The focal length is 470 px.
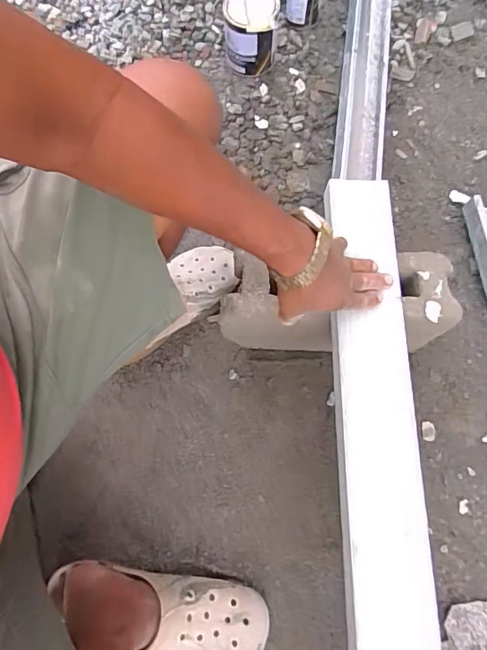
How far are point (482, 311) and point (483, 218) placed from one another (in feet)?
0.504

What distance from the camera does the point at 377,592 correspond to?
0.501 metres

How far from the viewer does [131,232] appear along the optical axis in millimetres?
419

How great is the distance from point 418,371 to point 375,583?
38.0 centimetres

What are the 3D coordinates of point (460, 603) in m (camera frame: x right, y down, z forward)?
(0.276, 0.353, 0.695)

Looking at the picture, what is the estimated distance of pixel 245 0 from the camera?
0.811m

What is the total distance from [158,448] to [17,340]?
0.384m

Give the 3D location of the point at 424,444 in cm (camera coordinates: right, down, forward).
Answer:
(26.3, 16.8, 75.7)

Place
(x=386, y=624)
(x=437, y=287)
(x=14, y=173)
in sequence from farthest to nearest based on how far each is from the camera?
1. (x=437, y=287)
2. (x=386, y=624)
3. (x=14, y=173)

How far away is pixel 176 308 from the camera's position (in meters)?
0.486

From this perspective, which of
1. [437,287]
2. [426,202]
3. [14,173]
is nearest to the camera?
[14,173]

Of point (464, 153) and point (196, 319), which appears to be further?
point (464, 153)

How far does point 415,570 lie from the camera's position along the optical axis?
1.702 ft

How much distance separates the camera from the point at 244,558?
2.328 feet

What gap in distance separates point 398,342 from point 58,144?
0.441 m

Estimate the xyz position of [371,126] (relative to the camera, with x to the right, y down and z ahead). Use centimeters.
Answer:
(24.4, -39.1, 89.4)

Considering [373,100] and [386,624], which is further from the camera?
[373,100]

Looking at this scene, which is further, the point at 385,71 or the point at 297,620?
the point at 385,71

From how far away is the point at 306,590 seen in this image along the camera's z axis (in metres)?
0.702

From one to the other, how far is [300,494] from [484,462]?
0.905ft

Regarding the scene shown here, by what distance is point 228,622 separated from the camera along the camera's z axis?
641 millimetres

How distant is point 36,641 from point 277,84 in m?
0.960

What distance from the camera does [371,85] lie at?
0.905 m
